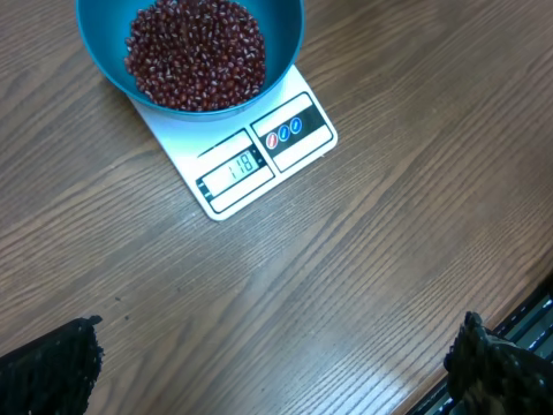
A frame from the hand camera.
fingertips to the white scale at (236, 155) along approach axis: 11 inches
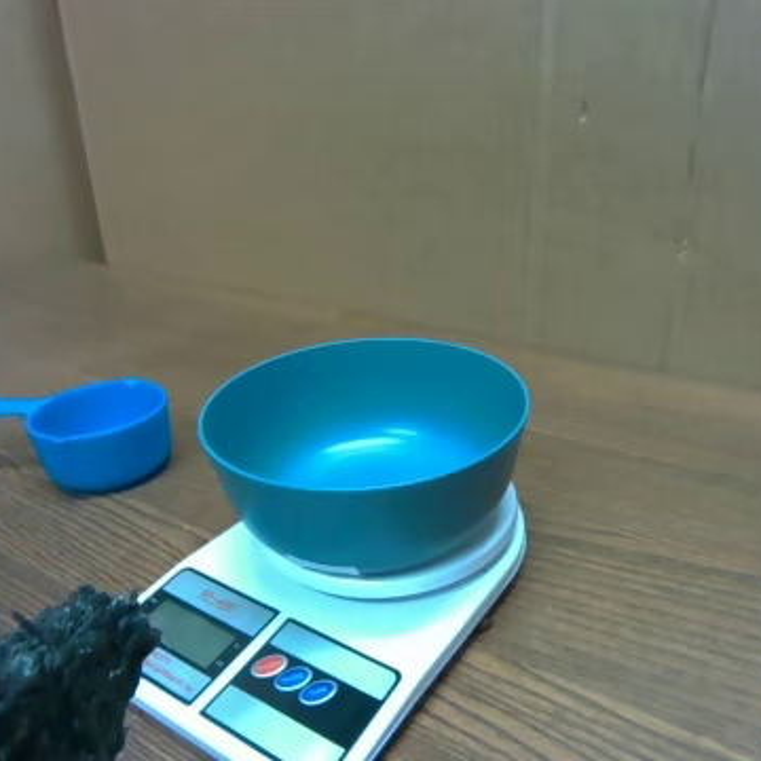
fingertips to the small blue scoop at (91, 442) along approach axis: 12 inches
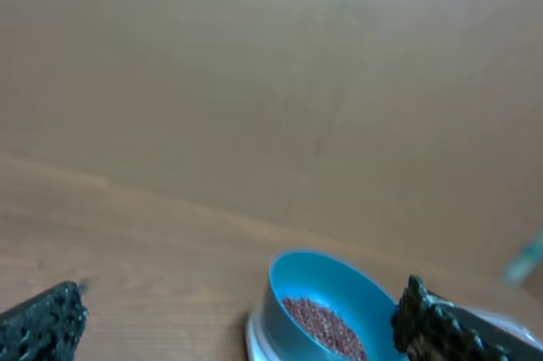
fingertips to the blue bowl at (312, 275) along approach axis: 11 inches
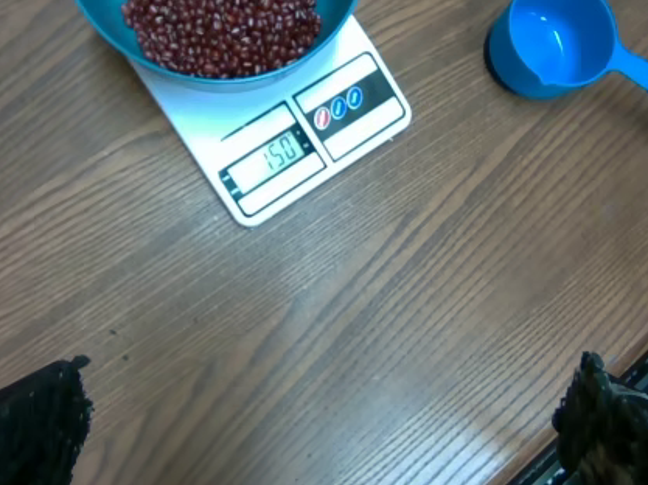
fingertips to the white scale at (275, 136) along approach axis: 11 inches
